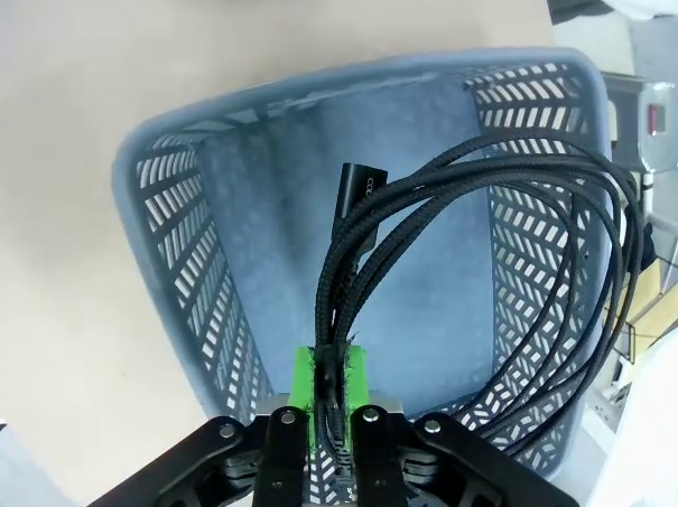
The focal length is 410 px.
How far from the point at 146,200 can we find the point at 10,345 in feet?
0.88

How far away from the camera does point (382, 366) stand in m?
0.33

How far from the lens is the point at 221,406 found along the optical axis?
0.597ft

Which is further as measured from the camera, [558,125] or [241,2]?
[241,2]

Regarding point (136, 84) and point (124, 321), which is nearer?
point (136, 84)

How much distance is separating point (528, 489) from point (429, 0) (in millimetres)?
290

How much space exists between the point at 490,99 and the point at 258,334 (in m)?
0.24

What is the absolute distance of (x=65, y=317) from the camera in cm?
27.2

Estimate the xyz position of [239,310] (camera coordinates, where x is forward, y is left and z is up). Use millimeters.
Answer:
(282, 71, -41)

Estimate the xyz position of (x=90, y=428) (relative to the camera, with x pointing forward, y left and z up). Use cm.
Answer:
(31.0, 23.7, -16.6)

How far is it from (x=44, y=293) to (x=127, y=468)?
0.663 ft

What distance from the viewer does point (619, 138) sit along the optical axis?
36.69 inches

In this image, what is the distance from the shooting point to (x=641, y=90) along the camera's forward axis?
2.671 feet

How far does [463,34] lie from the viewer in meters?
0.26

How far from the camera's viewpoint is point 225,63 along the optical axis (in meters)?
0.24

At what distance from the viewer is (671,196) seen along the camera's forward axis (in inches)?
56.59

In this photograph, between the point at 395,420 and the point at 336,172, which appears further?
the point at 336,172
